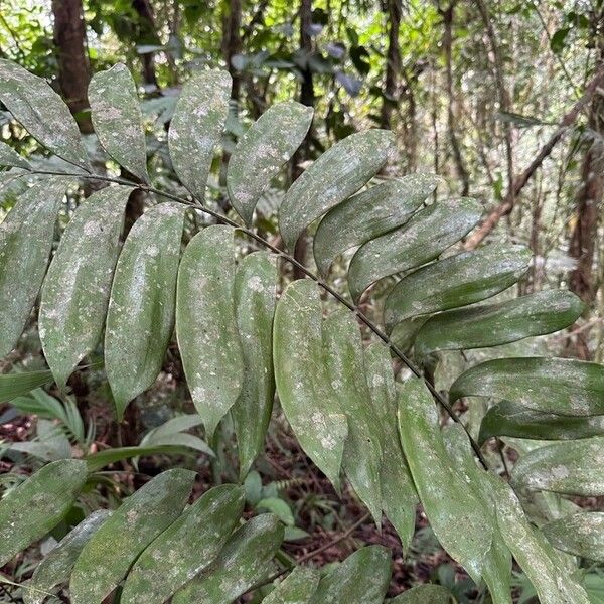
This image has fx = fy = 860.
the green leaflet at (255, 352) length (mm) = 161
